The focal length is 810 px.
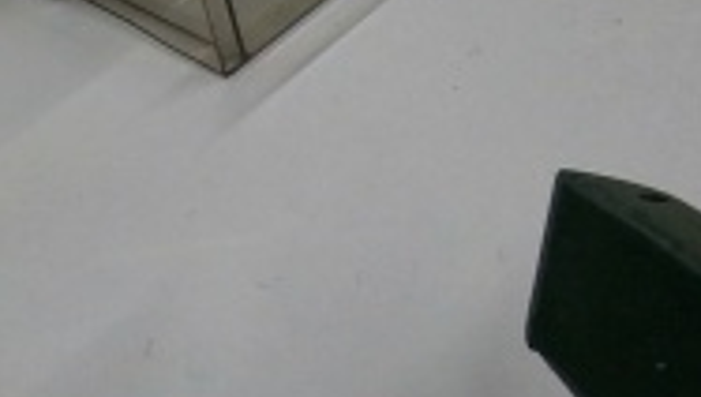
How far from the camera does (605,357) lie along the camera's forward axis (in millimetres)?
97

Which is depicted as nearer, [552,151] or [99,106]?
[552,151]

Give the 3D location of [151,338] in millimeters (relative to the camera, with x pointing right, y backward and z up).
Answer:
(-39, -153, -27)

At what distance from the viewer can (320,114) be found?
7.53 inches

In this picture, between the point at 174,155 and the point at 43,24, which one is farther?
the point at 43,24

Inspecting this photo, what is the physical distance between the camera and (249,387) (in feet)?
0.47

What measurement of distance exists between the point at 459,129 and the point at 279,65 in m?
0.05

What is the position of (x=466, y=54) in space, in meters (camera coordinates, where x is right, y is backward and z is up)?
(0.025, -0.198, 0.032)

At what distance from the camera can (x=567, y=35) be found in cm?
19.8

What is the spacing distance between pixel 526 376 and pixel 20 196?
0.397ft

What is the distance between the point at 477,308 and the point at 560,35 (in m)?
0.08

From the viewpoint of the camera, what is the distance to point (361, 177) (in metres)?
0.18

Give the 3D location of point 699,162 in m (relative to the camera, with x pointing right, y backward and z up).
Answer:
(0.063, -0.167, 0.006)

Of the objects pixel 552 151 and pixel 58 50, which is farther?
pixel 58 50

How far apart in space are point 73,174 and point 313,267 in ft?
0.23

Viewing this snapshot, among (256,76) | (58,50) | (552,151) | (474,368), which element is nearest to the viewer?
(474,368)

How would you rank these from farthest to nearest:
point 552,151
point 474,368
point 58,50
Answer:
point 58,50
point 552,151
point 474,368

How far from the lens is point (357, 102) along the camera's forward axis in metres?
0.19

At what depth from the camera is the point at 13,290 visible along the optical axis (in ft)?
0.54

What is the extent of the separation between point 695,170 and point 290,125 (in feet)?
0.27

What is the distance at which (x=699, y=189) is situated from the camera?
163mm

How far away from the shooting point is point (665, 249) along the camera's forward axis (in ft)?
0.29
